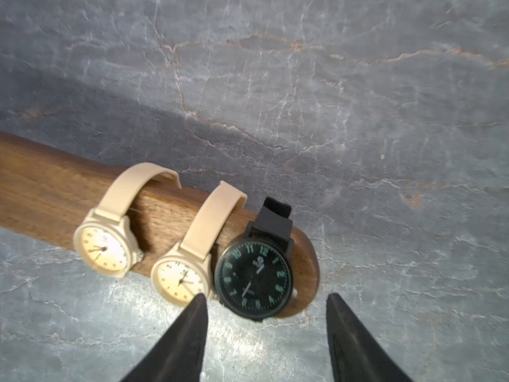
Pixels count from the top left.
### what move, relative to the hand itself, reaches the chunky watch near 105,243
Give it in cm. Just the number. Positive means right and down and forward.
[-8.3, -1.4, 2.3]

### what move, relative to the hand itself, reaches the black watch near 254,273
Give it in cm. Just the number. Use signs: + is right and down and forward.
[-0.6, -0.7, 1.2]

